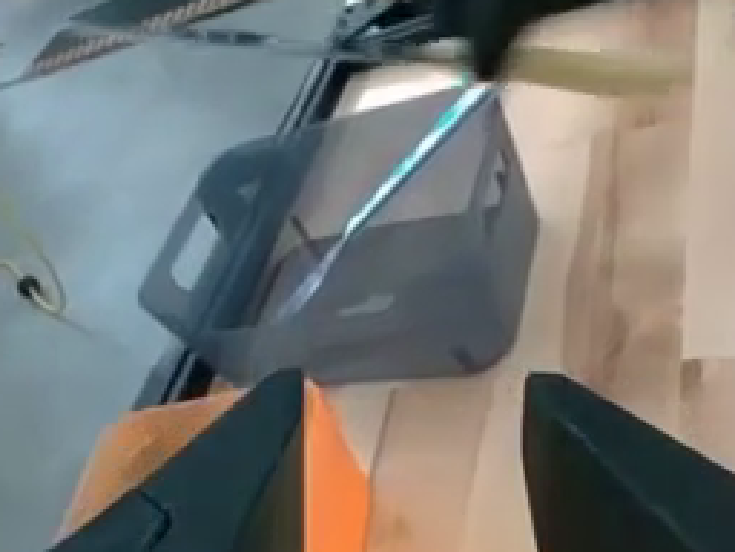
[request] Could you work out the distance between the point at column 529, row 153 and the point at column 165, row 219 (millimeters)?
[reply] About 2343 mm.
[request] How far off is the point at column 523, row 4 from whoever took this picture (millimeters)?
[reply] About 243 mm.
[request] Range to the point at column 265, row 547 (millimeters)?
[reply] About 74 mm.
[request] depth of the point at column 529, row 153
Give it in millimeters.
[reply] About 576 mm.
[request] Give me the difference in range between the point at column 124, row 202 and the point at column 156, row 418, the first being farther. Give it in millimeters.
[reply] About 2565 mm.
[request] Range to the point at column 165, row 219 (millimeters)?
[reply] About 2805 mm.
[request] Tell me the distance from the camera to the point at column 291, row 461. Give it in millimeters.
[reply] About 85 mm.
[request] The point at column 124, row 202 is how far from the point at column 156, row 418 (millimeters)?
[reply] About 2675 mm.
